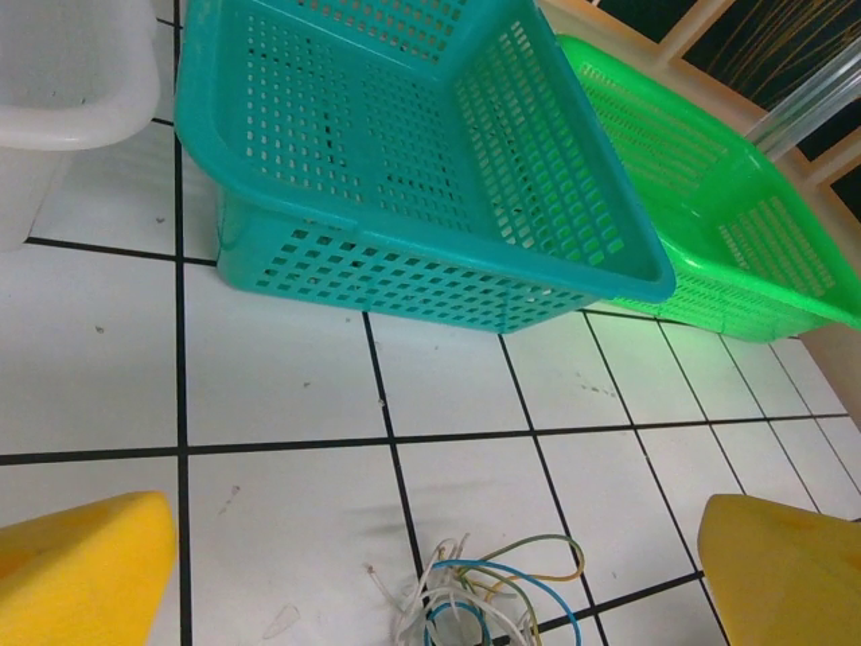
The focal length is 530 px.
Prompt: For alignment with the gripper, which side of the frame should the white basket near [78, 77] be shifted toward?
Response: right

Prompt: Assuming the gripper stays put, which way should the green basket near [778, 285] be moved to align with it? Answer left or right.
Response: left

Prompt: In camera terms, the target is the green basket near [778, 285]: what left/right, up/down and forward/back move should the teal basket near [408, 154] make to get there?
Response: 27.8 cm to the right / 10.3 cm down / 1.6 cm back

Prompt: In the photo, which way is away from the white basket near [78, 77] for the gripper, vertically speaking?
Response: down

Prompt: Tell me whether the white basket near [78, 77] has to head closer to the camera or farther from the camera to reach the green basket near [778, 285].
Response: farther

